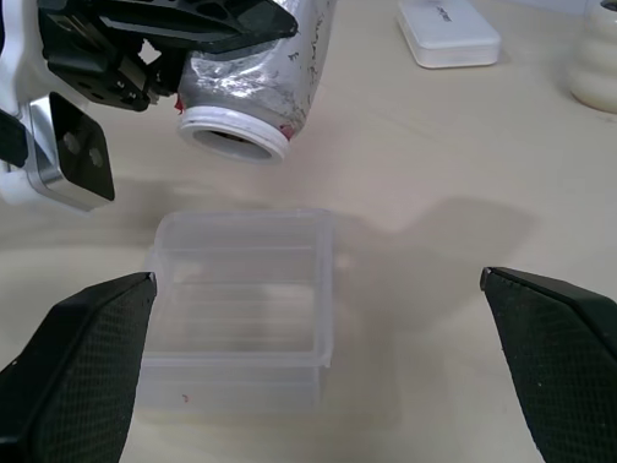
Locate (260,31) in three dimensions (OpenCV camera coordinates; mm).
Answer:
(-18, -73, 176)

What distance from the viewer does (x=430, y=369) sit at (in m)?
0.231

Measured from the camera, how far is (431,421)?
0.208 metres

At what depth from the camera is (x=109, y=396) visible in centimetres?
7.3

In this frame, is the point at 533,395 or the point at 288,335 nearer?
the point at 533,395

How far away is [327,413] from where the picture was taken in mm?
213

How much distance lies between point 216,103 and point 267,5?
4.0cm

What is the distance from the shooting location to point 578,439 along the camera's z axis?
0.233ft

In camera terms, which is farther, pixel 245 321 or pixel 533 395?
pixel 245 321

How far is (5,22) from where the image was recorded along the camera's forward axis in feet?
0.589

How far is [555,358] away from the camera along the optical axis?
77 millimetres

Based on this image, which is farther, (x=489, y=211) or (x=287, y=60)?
(x=489, y=211)

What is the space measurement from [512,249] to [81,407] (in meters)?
0.283

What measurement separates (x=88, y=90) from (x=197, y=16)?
69 mm

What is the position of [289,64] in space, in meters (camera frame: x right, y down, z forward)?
(-0.007, -0.062, 0.182)

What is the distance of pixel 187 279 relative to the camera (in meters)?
0.287

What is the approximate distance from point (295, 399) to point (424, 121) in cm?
30.7

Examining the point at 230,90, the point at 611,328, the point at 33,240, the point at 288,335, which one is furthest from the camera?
the point at 33,240

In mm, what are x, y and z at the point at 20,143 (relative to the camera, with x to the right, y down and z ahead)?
(-109, -33, 177)

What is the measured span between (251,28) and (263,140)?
40 millimetres

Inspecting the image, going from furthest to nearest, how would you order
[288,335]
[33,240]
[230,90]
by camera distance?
1. [33,240]
2. [288,335]
3. [230,90]

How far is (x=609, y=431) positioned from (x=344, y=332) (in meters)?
0.191

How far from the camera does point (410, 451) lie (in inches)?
7.75
